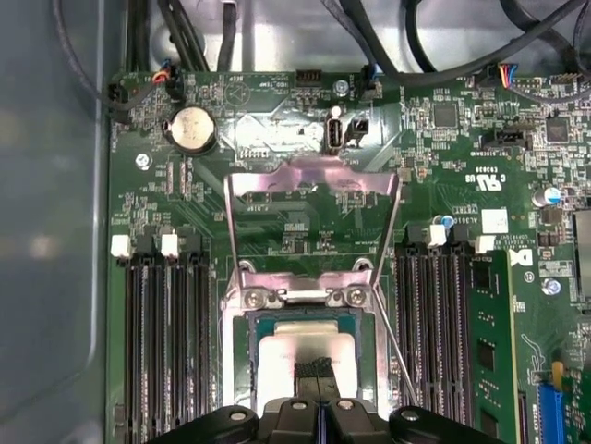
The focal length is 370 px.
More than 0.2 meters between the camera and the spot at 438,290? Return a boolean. false
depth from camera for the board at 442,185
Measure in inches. 7 inches
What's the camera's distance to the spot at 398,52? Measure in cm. 20 centimeters
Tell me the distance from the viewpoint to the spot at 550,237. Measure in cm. 18 centimeters
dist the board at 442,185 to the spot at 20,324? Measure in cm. 18 centimeters
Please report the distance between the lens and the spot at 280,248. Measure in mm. 172 millimeters
